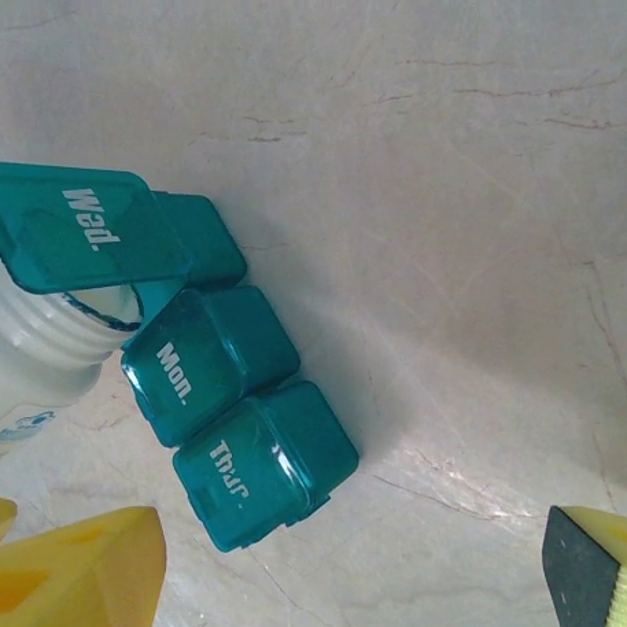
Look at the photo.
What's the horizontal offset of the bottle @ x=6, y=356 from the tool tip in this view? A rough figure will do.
Left 7 cm.

